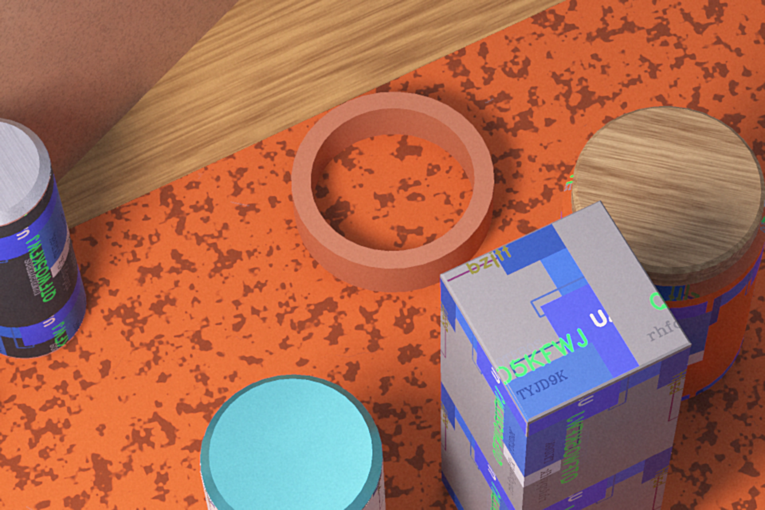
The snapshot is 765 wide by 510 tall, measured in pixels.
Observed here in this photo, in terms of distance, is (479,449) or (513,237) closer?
(479,449)

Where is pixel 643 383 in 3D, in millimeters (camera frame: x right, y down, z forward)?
(98, 49, 1006)

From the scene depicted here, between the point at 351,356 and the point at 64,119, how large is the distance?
0.172 meters

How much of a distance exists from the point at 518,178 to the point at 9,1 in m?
0.268

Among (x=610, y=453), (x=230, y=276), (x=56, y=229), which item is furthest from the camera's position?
(x=230, y=276)

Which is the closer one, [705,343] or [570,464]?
[570,464]

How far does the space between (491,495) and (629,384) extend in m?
0.122

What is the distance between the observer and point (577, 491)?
1069 millimetres

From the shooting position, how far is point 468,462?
1.115 meters

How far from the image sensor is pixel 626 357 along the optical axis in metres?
0.992

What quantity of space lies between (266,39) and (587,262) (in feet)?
1.098

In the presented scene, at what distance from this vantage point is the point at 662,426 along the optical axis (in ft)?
3.460

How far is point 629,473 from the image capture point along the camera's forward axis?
1.081m

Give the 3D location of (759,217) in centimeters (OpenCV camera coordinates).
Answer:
(15.6, -1.5, 110.2)

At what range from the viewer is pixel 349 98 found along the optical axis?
1281 mm

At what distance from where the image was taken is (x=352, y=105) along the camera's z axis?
1.252 meters

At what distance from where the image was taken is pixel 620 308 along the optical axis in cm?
100.2
